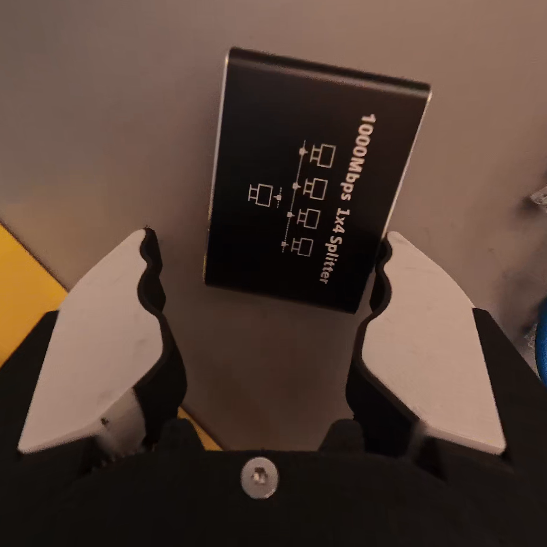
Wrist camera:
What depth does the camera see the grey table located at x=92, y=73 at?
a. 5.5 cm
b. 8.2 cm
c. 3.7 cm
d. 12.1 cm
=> d.
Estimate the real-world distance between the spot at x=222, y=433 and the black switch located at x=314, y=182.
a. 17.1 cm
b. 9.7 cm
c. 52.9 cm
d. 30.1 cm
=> a.
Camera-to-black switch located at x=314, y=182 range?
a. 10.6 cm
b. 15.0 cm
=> a.
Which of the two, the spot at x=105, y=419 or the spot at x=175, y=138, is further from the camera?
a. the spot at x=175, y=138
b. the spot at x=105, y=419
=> a.
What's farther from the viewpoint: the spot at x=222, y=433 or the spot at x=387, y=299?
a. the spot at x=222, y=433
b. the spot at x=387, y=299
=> a.
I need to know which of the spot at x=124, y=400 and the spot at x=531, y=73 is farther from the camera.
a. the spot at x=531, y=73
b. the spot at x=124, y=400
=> a.
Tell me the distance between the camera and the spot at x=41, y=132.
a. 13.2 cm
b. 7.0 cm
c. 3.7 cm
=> a.
